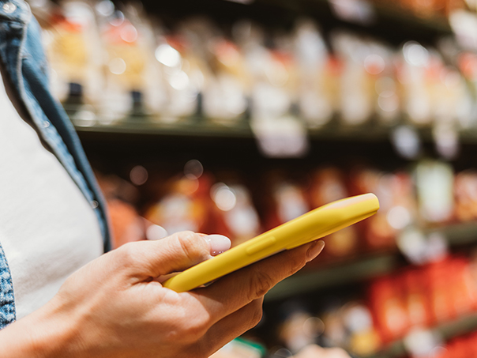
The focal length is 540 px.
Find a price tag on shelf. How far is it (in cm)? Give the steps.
Position in the image: (280, 137)
Edges: (251, 127), (306, 145)
Size in pixels = sqrt((306 - 251)^2 + (145 - 127)^2) = 58 px
Physical size ≈ 9.9 cm
Depth = focal length * physical size / size in pixels = 540 * 9.9 / 58 = 92.2 cm
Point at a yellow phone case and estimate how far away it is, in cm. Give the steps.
Position in the image: (279, 241)
Edges: (167, 287), (377, 200)
Size in pixels = sqrt((377 - 167)^2 + (287 - 200)^2) = 227 px
Physical size ≈ 14.1 cm
Depth = focal length * physical size / size in pixels = 540 * 14.1 / 227 = 33.5 cm
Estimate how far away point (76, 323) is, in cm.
33.5
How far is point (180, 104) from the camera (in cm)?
80.7
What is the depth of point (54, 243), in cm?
45.8
